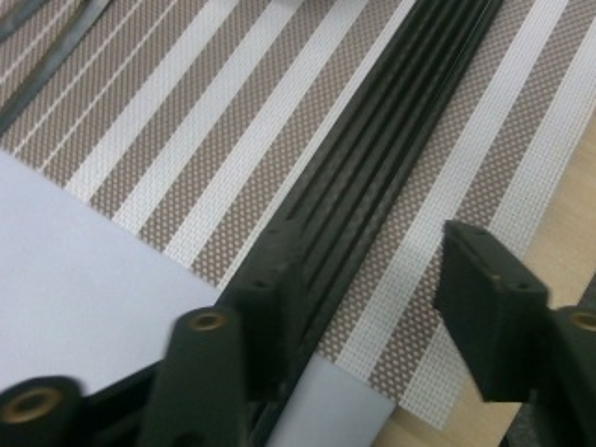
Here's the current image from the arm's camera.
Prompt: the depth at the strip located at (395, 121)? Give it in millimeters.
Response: About 142 mm.

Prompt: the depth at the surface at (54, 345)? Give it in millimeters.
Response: About 138 mm.

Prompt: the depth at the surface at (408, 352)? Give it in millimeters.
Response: About 126 mm.

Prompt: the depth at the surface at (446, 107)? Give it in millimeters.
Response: About 143 mm.

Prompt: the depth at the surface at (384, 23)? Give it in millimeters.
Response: About 156 mm.

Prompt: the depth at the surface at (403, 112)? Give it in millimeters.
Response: About 142 mm.

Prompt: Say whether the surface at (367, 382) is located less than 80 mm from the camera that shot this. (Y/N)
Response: N.

